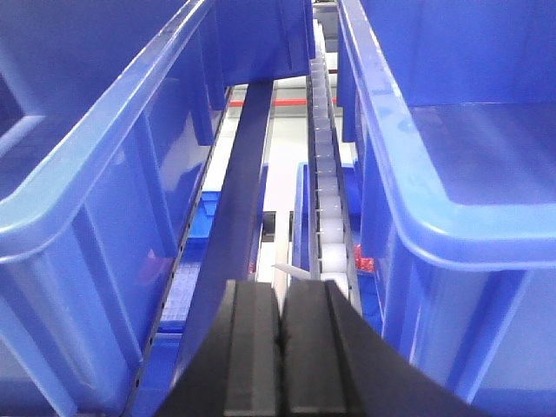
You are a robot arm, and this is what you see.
<question>what's the real distance the roller rail at (326, 186) to point (407, 19)
I need it in mm. Number only.</question>
<answer>239</answer>
<question>What is the distance between the camera and point (36, 29)? I need it in mm. Number only.</question>
<answer>562</answer>
<question>Is it the case that point (24, 257) is closer to the camera than the roller rail at (326, 186)? Answer yes or no.</question>
<answer>Yes.</answer>
<question>What depth does the camera see point (314, 276) at? I need it in mm. Number only.</question>
<answer>374</answer>
<question>What depth would a depth sensor at the camera report for point (20, 129)? I need it in mm. Number only.</question>
<answer>600</answer>
<question>What distance separates point (411, 44) from the camera? I need it in mm. Number only.</question>
<answer>548</answer>
<question>What's the as-the-crow-flies distance from point (314, 276) to point (24, 257)? I need it in mm. Number only.</question>
<answer>250</answer>
<question>Tell me the distance from the viewpoint to point (47, 23). I need it in mm. Number only.</question>
<answer>557</answer>
